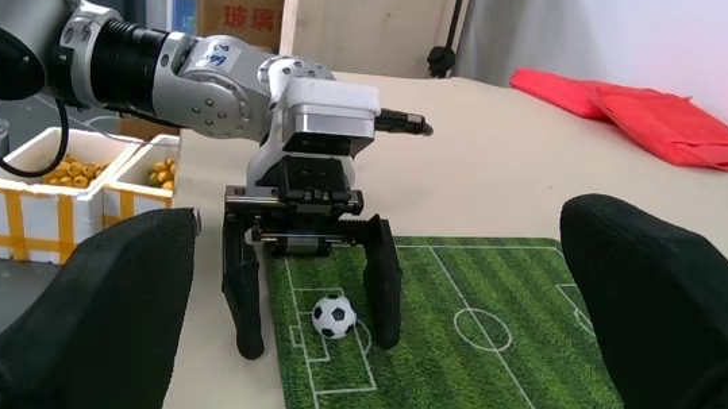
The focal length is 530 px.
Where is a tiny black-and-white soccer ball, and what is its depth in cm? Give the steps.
Location: (334, 316)
Edges: (323, 297), (343, 336)
Size in pixels = √((343 − 323)² + (336 − 297)²) = 44 px
Physical size ≈ 2.3 cm
Depth = focal length × physical size / size in pixels = 530 × 2.3 / 44 = 27.7 cm
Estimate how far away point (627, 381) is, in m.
0.079
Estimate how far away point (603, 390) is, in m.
0.268
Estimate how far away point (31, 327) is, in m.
0.063
